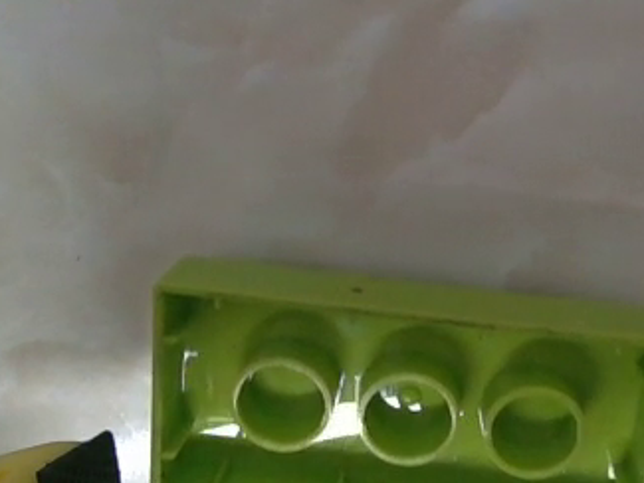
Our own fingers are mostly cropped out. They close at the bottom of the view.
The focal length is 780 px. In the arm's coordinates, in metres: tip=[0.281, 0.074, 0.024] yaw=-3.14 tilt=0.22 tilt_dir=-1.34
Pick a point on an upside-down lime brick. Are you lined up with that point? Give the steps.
Upside-down lime brick: pixel (415, 406)
Where the gripper would land: (442, 441)
Error right in the image ~ -0.004 m
Error up in the image ~ 0.002 m
Image right, in the arm's axes = (cos(yaw), sin(yaw)) = (cos(-3.14), sin(-3.14)) = (-1.000, -0.002)
Image up, in the arm's axes = (-sin(yaw), cos(yaw)) = (0.002, -1.000)
Move = error right * image right + error up * image up = -0.004 * (-1.000, -0.002) + 0.002 * (0.002, -1.000) = (0.004, -0.002) m
Target = tip + move = (0.281, 0.074) + (0.004, -0.002) = (0.285, 0.072) m
Length of the move = sqrt(0.004**2 + (-0.002)**2) = 0.004 m
Lined up (within 0.02 m)? 0.004 < 0.02, so yes
